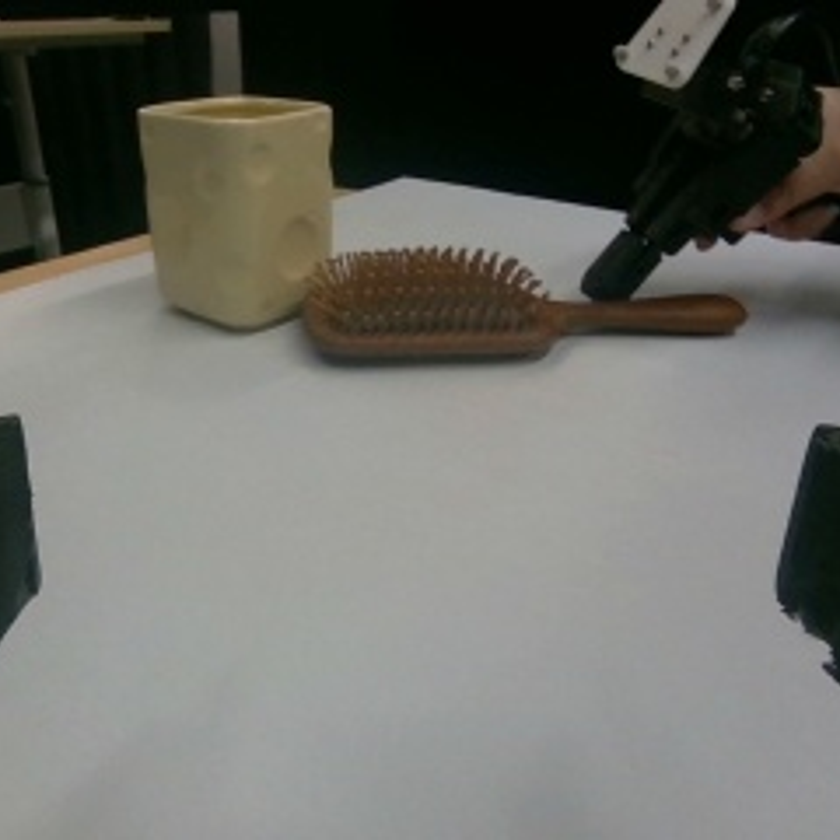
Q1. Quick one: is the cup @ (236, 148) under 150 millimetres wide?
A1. Yes

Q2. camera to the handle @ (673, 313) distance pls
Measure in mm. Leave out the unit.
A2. 411

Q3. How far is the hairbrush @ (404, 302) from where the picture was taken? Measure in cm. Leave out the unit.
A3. 37.3

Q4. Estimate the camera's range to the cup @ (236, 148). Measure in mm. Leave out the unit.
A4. 361

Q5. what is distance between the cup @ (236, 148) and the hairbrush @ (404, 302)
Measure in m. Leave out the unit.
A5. 0.109

